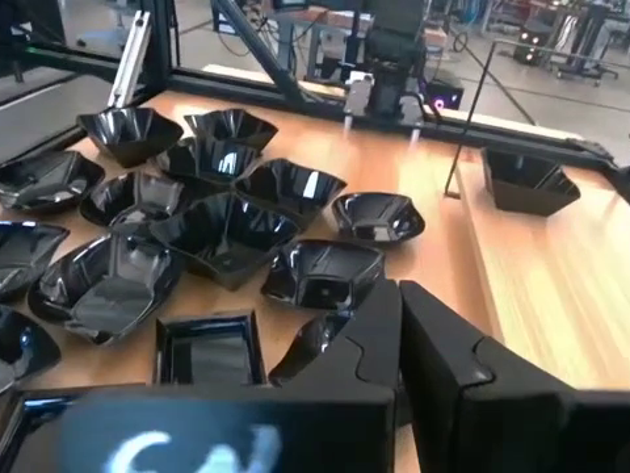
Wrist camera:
### Depth to the surface at <25, 154>, please.
45.0 cm

### Compare the surface at <159, 376> with the surface at <386, 19>: which one is closer to the camera?
the surface at <159, 376>

### whats closer to the camera the surface at <41, 380> or the surface at <264, 305>
the surface at <41, 380>

### How far away from the viewer does the surface at <57, 196> sit?
37.8 cm

### how about the surface at <26, 270>, is it farther than 10 cm from the camera
yep

### I want to know how far the surface at <264, 305> is from the surface at <159, 376>.
8.9 cm

